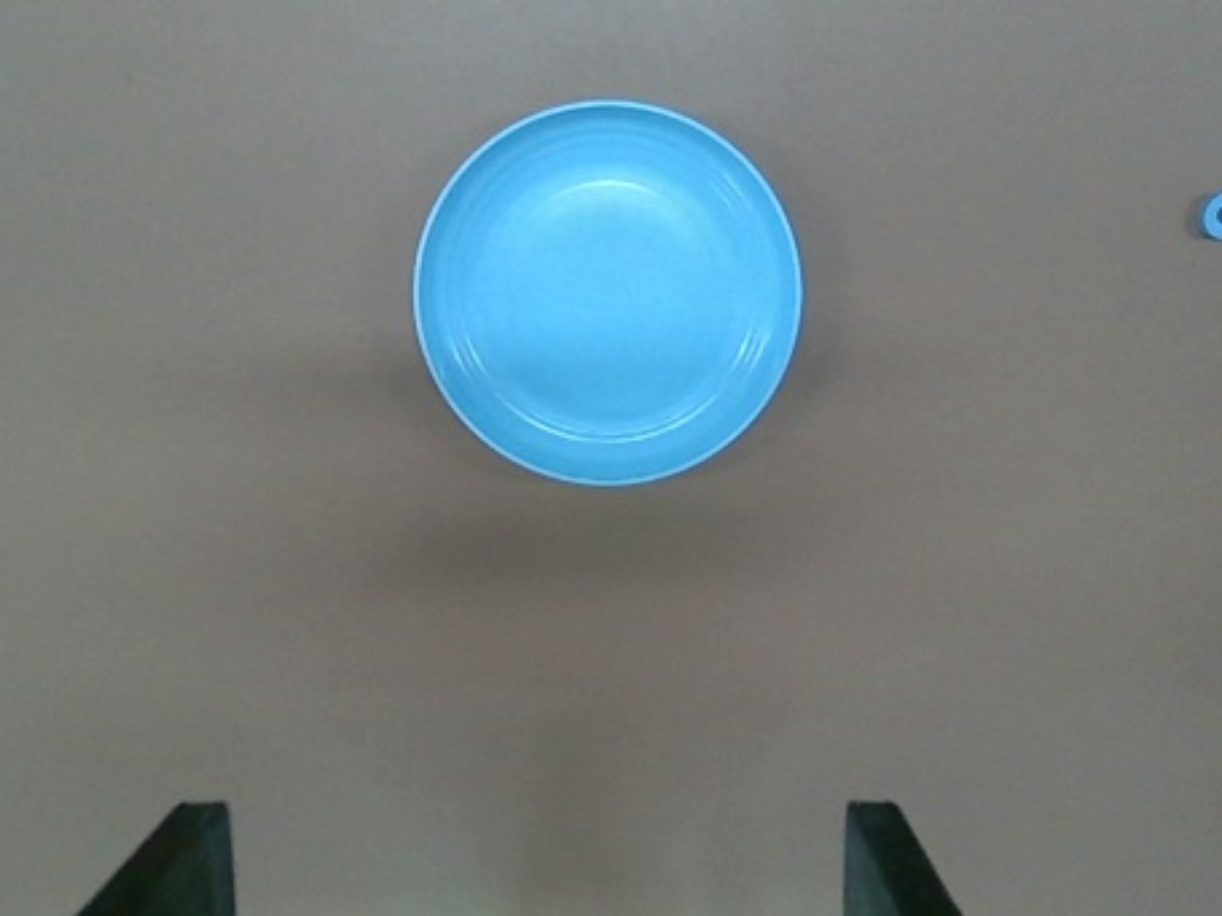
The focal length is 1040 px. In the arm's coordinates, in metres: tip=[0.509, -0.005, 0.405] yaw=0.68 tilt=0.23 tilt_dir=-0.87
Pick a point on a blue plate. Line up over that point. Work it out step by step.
Blue plate: at (611, 294)
Going straight down, the gripper lands at: (582, 308)
Error right in the picture ≈ 0.015 m
Error up in the picture ≈ 0.007 m
Picture right, in the arm's axes = (cos(yaw), sin(yaw)) = (cos(0.68), sin(0.68)) = (0.778, 0.629)
Picture up, in the arm's axes = (-sin(yaw), cos(yaw)) = (-0.629, 0.778)
Move = error right × picture right + error up × picture up = 0.015 × (0.778, 0.629) + 0.007 × (-0.629, 0.778) = (0.007, 0.015) m
Goal = tip + move = (0.509, -0.005) + (0.007, 0.015) = (0.516, 0.010) m
Length of the move = √(0.007² + 0.015²) = 0.017 m
Lined up already (within 0.02 m)? 0.017 < 0.02, so yes
